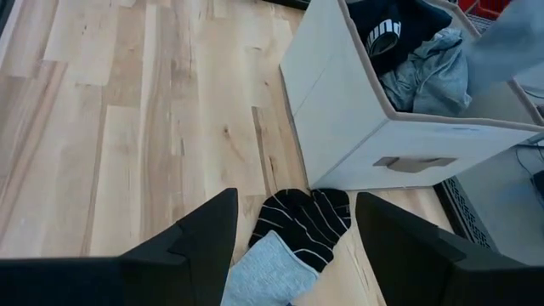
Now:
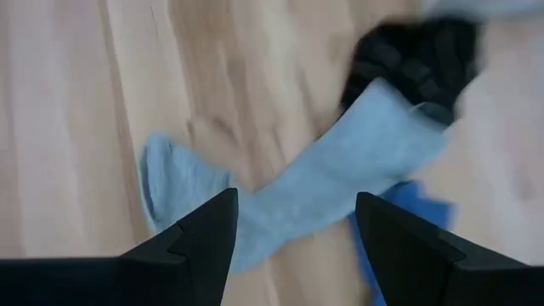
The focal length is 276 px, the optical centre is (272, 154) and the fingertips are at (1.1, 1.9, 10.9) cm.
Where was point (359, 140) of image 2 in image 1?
[255, 272]
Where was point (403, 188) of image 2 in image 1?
out of view
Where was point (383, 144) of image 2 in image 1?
[273, 277]
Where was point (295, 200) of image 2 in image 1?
out of view
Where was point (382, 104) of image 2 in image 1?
[272, 248]
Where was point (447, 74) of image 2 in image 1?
[318, 231]
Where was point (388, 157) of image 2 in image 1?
[276, 287]
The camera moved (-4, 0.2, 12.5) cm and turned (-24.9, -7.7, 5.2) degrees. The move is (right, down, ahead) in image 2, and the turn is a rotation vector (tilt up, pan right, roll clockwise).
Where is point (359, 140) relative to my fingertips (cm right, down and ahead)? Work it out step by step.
Match in image 1: (255, 272)
Lens distortion: small
Corrected for the turn = (255, 272) rotated by (24.9, 7.7, -5.2) degrees = (297, 145)
Parallax in x = 297 - 359 = -62 px
Pixels from centre = 297 - 272 = 25 px
Depth = (focal length × move right - pixels from centre × move ahead) / parallax = (276 × (-4) - 25 × 12.5) / (-62) = (-1104 - 312.5) / (-62) = -1416.5 / (-62) = 22.8 cm
Right of the camera = (x - centre x) × depth / focal length = (359 - 272) × 22.8 / 276 = 7.2 cm
Down from the camera = (y - centre y) × depth / focal length = (140 - 154) × 22.8 / 276 = -1.2 cm
From the fingertips = (right, down, depth) - fingertips = (7.2, -1.2, 22.8) - (1.1, 1.9, 10.9) = (6.1, -3.1, 11.9) cm
Would the fingertips close on that exact spot? no
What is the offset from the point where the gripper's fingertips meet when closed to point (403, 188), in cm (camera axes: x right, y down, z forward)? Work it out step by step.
Match in image 1: out of view, so can't triangulate
Estimated depth ≈ 22.1 cm
Right of the camera = (x - centre x) × depth / focal length = (403 - 272) × 22.1 / 276 = 10.5 cm
Down from the camera = (y - centre y) × depth / focal length = (188 - 154) × 22.1 / 276 = 2.7 cm
From the fingertips = (right, down, depth) - fingertips = (10.5, 2.7, 22.1) - (1.1, 1.9, 10.9) = (9.4, 0.8, 11.2) cm
Would the fingertips close on that exact spot? no
